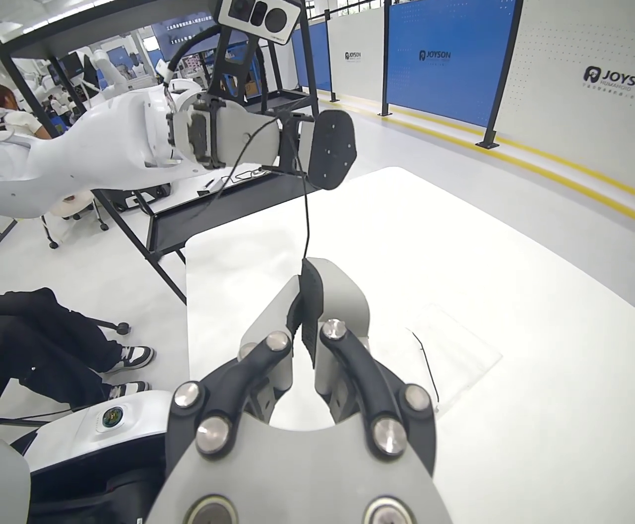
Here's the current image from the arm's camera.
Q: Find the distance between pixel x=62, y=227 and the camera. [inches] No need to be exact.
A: 69 inches.
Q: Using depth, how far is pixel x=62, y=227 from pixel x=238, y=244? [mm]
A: 2154 millimetres.
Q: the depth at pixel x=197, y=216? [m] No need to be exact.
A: 0.89 metres.
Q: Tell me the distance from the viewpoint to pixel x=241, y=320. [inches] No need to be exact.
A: 15 inches.
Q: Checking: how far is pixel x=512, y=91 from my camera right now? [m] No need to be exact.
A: 1.51 metres.
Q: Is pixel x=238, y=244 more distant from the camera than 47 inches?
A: Nope.
